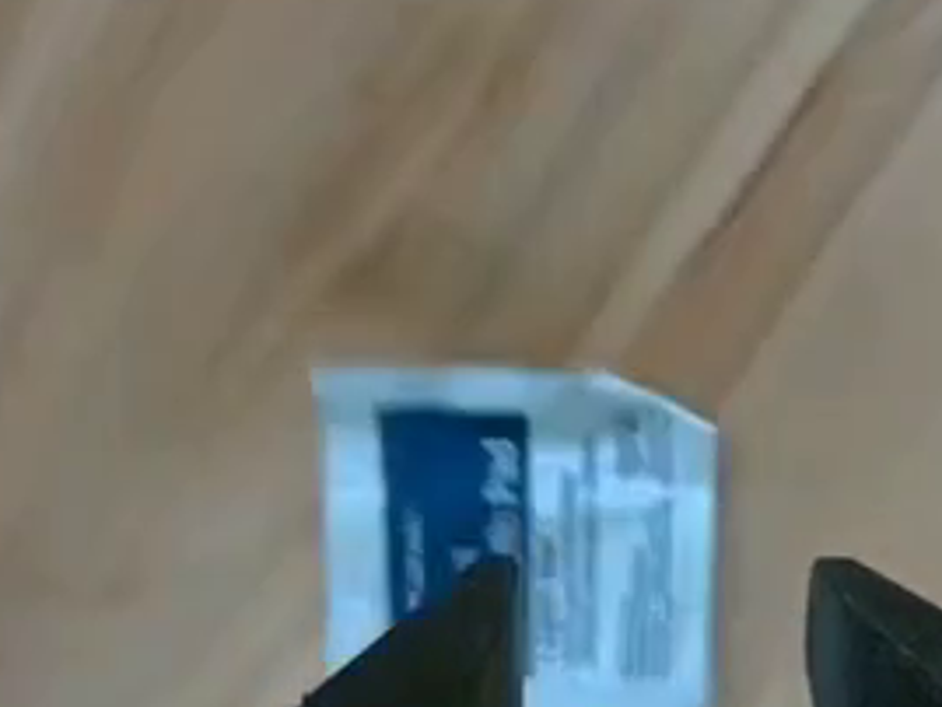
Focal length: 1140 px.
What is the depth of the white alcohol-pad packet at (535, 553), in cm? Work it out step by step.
Actual size ≈ 5.3 cm
Edges: (327, 553), (716, 553)
Size in pixels = 716 - 327 = 389 px
Depth = focal length * actual size / size in pixels = 1140 * 5.3 / 389 = 15.5 cm
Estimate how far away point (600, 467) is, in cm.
15.2
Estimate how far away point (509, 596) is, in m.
0.10
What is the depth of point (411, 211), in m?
0.14
